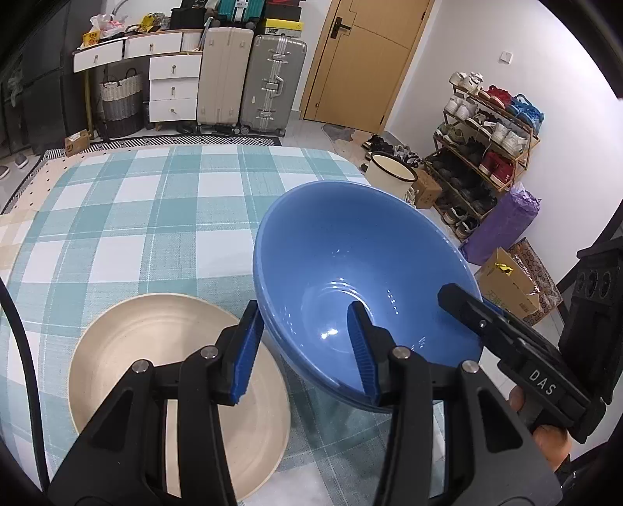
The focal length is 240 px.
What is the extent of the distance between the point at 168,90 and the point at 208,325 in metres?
1.801

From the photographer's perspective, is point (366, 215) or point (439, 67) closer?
point (366, 215)

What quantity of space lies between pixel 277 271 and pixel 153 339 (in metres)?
0.185

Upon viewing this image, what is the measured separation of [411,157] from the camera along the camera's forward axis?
203.6 cm

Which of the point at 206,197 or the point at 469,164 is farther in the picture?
the point at 469,164

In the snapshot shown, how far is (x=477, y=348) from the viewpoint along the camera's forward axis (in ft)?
0.426

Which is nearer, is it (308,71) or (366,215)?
(366,215)

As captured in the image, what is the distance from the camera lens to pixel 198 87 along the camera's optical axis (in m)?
1.337

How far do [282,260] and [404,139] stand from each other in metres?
2.820

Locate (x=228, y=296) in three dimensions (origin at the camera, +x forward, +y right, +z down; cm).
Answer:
(29.0, -9.7, 6.9)

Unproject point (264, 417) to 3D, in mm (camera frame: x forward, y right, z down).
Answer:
(191, -40, 175)

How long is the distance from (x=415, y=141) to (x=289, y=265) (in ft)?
8.790

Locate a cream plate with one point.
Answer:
(162, 331)

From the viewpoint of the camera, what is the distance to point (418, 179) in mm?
1609

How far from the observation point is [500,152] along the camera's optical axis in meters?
1.163

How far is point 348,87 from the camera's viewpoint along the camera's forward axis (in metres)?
2.125

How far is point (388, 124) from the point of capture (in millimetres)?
2620

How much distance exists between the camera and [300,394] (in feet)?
0.767
